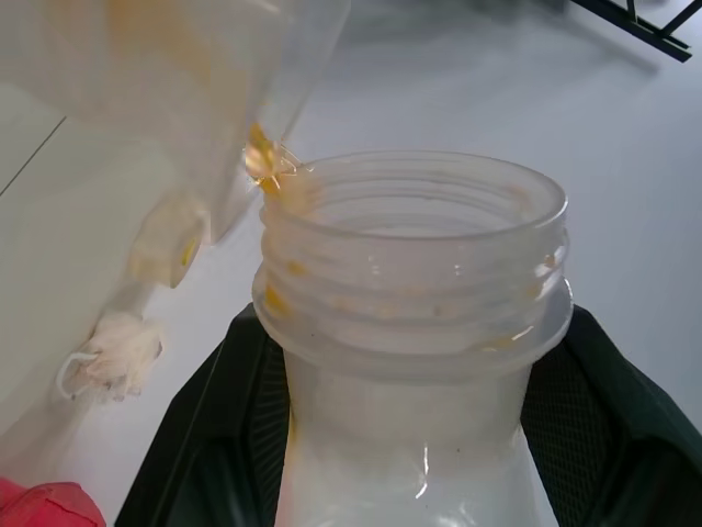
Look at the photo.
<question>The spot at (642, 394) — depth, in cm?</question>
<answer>6.2 centimeters.</answer>
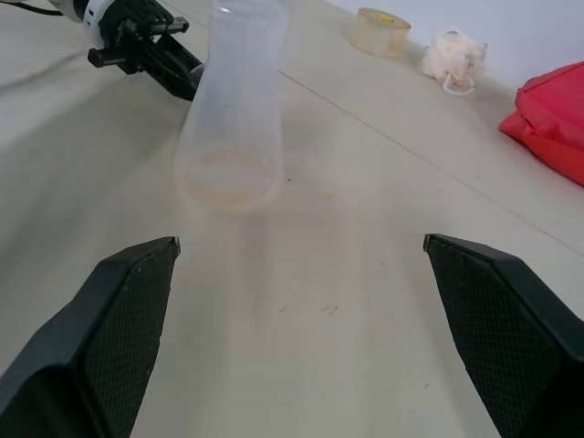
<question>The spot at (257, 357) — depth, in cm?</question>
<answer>20.4 centimeters.</answer>
